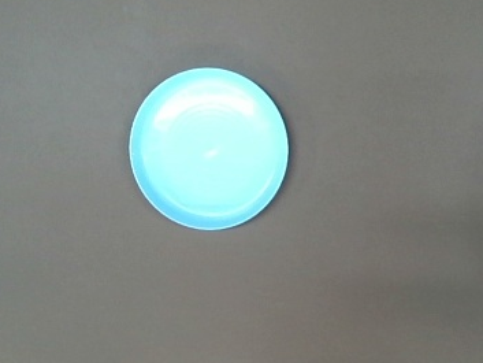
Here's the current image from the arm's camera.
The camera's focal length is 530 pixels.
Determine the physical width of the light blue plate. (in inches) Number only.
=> 7.3
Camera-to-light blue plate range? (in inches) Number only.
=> 24.5
